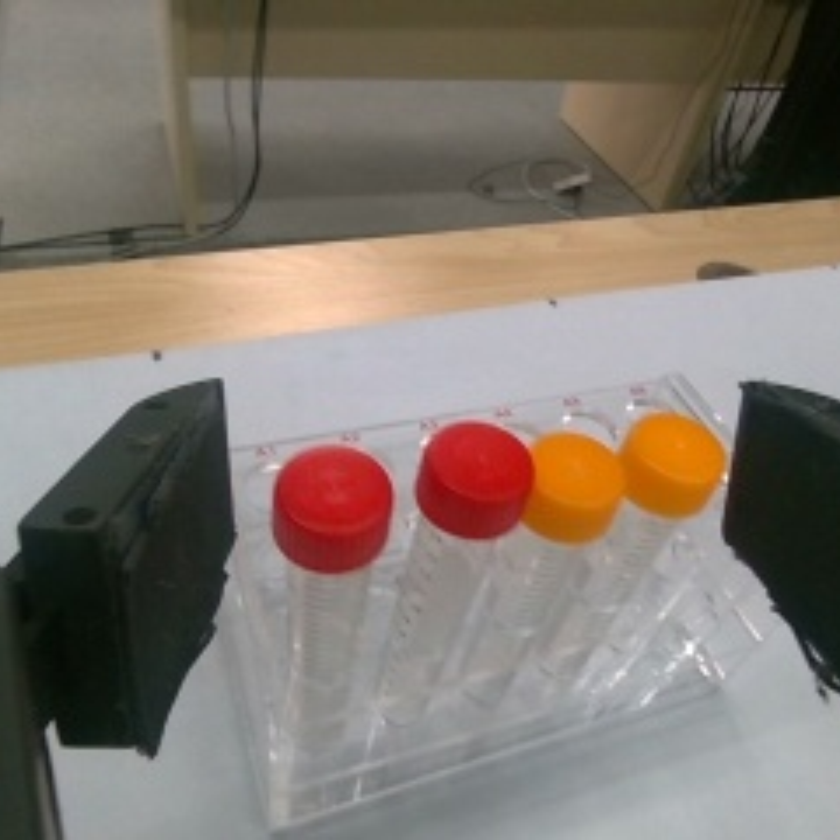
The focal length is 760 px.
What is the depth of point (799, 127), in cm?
134.5
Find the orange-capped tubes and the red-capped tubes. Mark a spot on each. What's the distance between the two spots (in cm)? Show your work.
Orange-capped tubes: pixel (575, 484), depth ≈ 14.5 cm
Red-capped tubes: pixel (334, 509), depth ≈ 12.7 cm
Gap in the image plane ≈ 4.4 cm
Depth gap = 14.5 − 12.7 = 1.8 cm
Straight-line distance = √(gap in the image plane² + depth gap²) = √(4.4² + 1.8²) = 4.8 cm
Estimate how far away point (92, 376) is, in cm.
32.0
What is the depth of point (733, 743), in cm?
24.0
